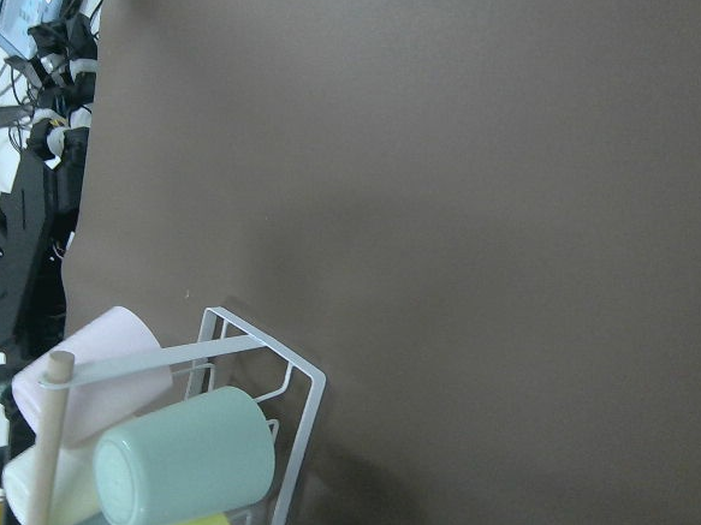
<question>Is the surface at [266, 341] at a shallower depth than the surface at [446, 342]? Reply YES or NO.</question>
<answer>NO.</answer>
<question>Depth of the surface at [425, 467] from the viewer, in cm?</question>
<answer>~36.8 cm.</answer>
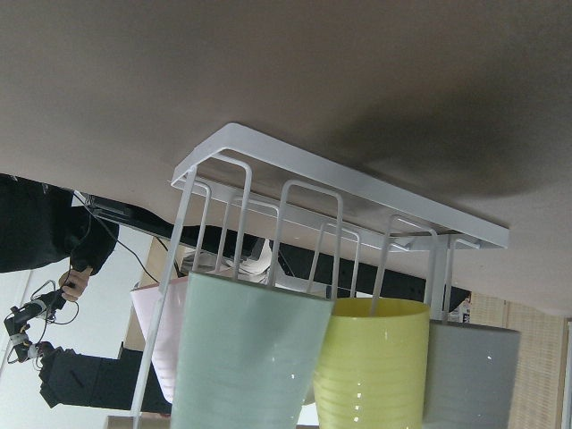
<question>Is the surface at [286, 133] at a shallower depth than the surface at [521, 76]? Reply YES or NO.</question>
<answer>NO.</answer>
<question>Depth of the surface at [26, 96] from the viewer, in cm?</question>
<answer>~23.7 cm.</answer>
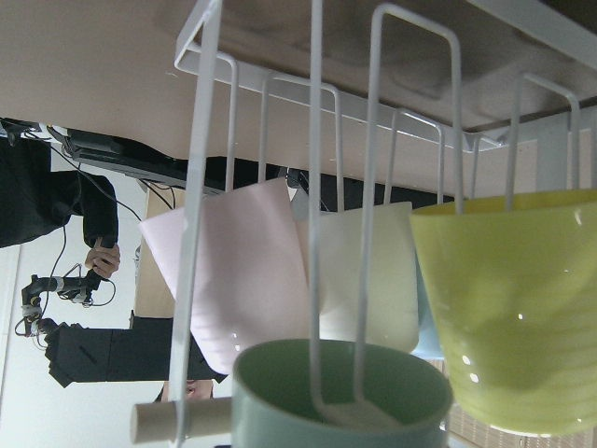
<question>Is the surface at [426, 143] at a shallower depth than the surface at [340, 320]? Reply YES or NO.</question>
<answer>NO.</answer>
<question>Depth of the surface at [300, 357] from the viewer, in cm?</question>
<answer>~17.5 cm.</answer>
